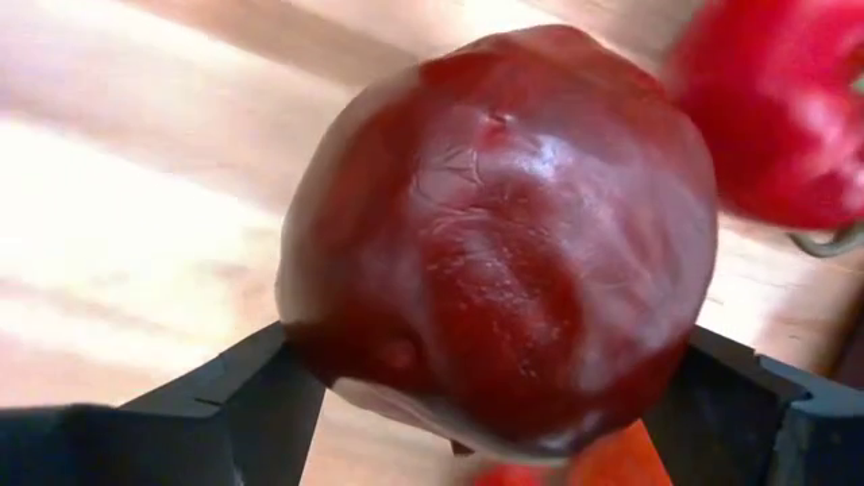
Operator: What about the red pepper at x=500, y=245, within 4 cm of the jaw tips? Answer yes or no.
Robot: no
